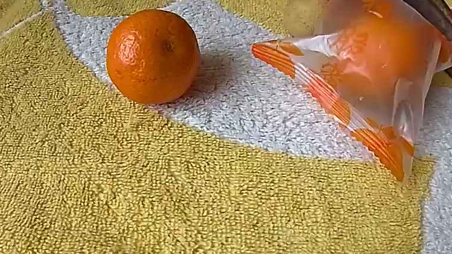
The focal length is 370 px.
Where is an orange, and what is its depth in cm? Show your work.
Position in the image: (153, 56)
Opposite edges: (106, 57), (199, 57)
Size in pixels = 199 - 106 = 93 px
Real size ~ 3.7 cm
Depth = focal length * real size / size in pixels = 370 * 3.7 / 93 = 14.7 cm
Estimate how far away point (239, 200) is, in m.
0.130
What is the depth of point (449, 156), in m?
0.137
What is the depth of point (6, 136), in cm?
15.1
